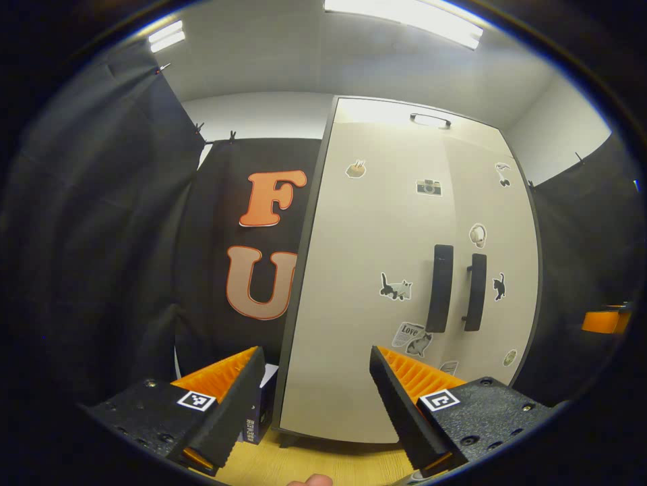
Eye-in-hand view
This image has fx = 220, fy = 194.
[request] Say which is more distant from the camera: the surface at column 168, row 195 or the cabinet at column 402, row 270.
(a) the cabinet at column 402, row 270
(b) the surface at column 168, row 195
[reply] b
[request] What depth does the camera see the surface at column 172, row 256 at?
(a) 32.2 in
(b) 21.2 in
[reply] a
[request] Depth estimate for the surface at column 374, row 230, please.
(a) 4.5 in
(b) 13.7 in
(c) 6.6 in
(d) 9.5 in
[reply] b
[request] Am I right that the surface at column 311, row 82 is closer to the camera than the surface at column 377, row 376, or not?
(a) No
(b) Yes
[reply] a
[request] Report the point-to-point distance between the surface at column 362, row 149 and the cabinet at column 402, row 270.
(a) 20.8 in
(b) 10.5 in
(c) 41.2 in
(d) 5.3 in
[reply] b
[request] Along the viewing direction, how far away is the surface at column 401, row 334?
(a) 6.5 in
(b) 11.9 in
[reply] b
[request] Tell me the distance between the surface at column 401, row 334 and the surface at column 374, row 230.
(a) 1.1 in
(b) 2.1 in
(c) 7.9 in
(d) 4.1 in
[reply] c
